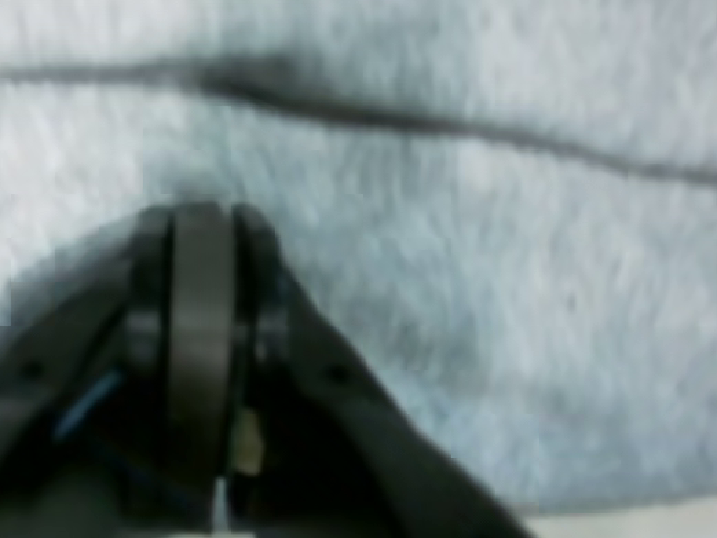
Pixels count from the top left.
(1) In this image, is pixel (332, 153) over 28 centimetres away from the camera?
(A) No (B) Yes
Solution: A
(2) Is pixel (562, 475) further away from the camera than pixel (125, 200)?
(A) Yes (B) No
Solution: A
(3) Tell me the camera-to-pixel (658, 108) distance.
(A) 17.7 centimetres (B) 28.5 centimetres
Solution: A
